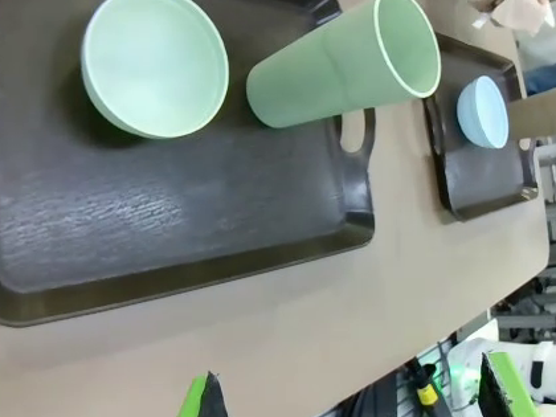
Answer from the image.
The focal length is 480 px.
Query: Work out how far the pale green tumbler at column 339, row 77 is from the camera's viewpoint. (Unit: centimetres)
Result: Approximately 34.7 centimetres.
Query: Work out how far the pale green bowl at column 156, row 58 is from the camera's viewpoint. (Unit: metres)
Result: It's roughly 0.366 metres from the lens.
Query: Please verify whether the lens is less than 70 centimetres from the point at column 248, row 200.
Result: Yes
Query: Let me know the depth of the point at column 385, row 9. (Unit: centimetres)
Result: Looks like 35.8 centimetres.
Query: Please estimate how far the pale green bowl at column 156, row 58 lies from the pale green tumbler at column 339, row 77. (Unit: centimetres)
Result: Around 14.6 centimetres.
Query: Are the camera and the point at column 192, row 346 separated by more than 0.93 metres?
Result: No
